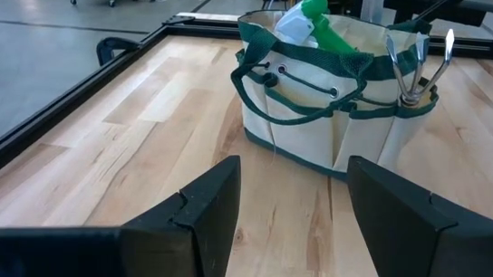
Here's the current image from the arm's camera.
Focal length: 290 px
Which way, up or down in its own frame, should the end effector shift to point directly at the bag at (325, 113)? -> Down
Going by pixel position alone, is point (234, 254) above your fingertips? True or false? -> False
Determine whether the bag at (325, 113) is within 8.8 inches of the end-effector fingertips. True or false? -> True
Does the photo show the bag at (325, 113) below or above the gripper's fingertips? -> Above
